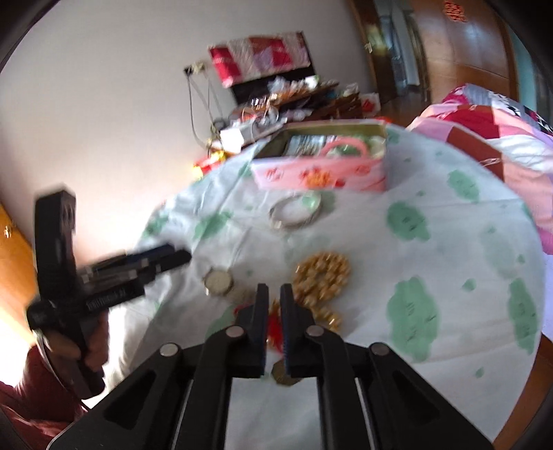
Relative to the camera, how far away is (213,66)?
1.17 m

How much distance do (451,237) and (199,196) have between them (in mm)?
377

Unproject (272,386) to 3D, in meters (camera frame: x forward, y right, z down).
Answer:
(0.125, 0.002, 0.109)

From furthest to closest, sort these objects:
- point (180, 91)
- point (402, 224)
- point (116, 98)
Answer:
point (180, 91) > point (116, 98) > point (402, 224)

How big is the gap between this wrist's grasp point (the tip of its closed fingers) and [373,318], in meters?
0.08

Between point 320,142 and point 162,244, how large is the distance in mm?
325

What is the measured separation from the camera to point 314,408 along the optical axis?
0.343 ft

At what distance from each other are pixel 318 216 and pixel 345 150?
0.15m

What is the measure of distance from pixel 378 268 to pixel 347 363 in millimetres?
132

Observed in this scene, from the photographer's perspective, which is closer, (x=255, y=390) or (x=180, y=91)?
(x=255, y=390)

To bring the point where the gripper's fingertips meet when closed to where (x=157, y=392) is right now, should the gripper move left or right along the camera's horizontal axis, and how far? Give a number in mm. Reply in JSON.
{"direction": "left", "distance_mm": 34}

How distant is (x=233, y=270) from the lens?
223 millimetres

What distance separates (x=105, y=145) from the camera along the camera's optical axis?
1021 mm

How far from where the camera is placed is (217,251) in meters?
0.25

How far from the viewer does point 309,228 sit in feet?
0.77

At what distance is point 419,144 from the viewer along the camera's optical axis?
10.92 inches

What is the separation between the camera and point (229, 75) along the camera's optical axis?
113.2 centimetres

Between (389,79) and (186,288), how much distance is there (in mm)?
3839

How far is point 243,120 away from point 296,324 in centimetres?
158.0

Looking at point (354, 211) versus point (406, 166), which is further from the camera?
point (406, 166)

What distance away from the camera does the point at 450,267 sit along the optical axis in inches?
5.34

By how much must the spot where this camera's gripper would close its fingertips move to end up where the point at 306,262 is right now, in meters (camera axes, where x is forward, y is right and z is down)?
(0.065, 0.032, -0.012)

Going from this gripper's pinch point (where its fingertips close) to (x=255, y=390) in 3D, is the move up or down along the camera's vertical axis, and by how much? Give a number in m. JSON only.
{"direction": "down", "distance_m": 0.077}

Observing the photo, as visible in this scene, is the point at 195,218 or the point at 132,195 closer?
the point at 195,218

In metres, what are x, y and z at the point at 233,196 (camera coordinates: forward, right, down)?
(0.333, -0.059, -0.062)

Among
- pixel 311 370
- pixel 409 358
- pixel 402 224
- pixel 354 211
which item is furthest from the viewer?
pixel 354 211

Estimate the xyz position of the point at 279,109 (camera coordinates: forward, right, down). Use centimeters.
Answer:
(129.2, 6.5, -88.3)
